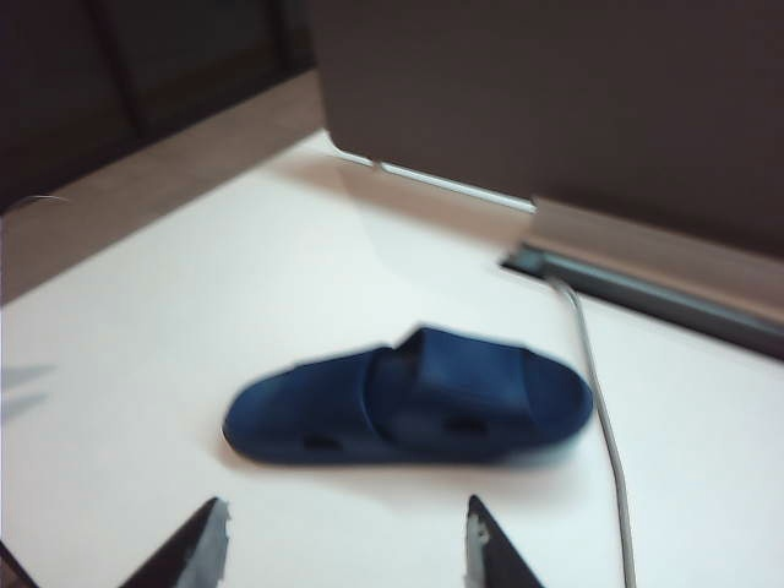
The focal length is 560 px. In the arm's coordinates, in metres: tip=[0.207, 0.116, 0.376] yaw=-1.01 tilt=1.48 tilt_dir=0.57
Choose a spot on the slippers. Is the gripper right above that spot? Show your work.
Slippers: pixel (410, 398)
Where the gripper would land: below the picture
Offset right in the picture ≈ -0.007 m
Offset up in the picture ≈ 0.252 m
Picture right, in the arm's axes = (cos(yaw), sin(yaw)) = (cos(-1.01), sin(-1.01)) = (0.532, -0.847)
Picture up, in the arm's axes = (-sin(yaw), cos(yaw)) = (0.847, 0.532)
Move = offset right × picture right + offset up × picture up = -0.007 × (0.532, -0.847) + 0.252 × (0.847, 0.532) = (0.210, 0.140) m
New position = tip + move = (0.207, 0.116) + (0.210, 0.140) = (0.417, 0.256) m
Distance to move = √(0.210² + 0.140²) = 0.252 m
Lined up (within 0.02 m)? 0.252 ≥ 0.02, so no
